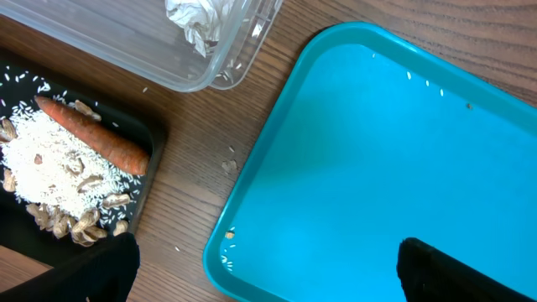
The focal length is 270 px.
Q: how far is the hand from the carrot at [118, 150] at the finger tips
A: 8.3 in
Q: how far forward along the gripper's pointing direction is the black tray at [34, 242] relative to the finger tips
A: 6.2 in
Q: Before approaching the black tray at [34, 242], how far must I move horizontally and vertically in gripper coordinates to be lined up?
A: left 10.5 in, down 6.1 in
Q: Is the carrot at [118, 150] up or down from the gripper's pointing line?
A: down
